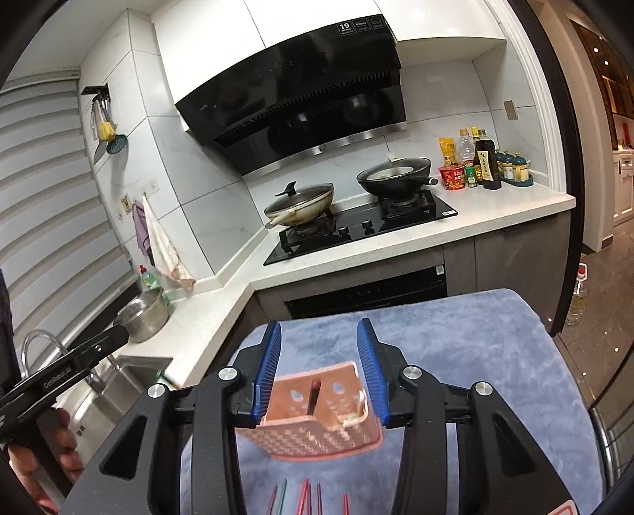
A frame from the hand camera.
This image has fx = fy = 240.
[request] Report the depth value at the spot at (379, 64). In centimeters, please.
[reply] 65.8 centimeters
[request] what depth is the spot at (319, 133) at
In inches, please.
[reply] 41.0 inches
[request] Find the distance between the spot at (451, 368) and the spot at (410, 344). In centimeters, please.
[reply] 10.3 centimeters
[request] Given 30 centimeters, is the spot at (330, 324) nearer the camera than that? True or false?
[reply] false
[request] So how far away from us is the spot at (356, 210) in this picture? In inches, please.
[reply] 45.9 inches
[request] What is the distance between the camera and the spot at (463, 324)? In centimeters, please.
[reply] 40.8 centimeters
